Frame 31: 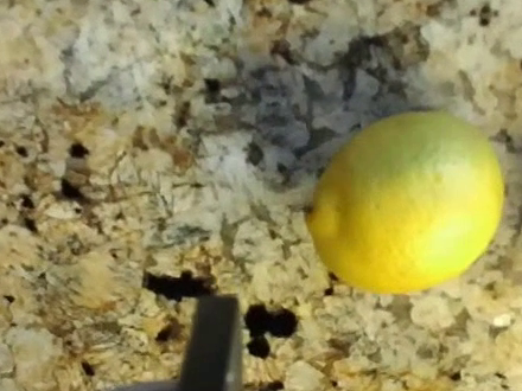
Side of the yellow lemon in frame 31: right.
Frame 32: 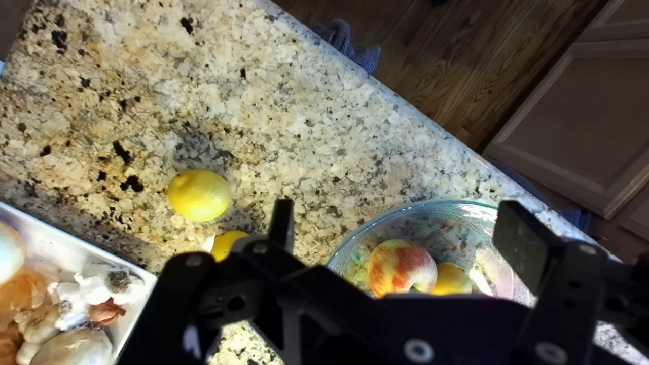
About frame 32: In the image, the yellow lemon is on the left.
